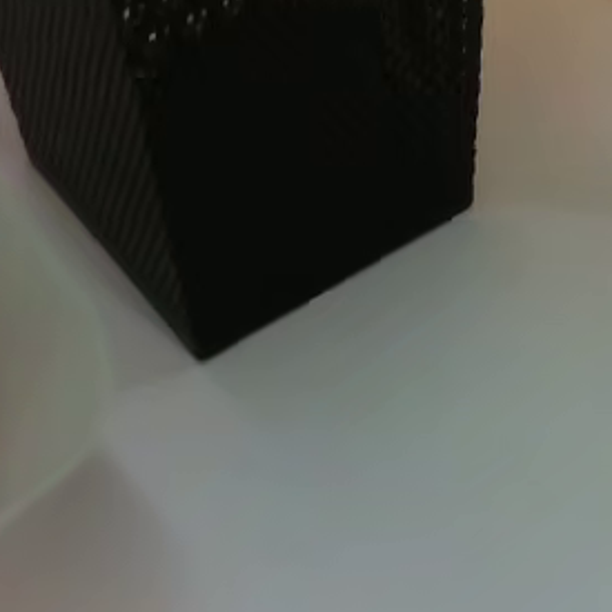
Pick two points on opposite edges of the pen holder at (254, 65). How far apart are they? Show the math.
Physical span ≈ 9.6 cm
Edge pixels: (14, 112), (477, 112)
Span in the image = 477 - 14 = 463 px
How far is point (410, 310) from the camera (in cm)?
28.9
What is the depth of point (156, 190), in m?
0.241
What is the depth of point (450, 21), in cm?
25.4
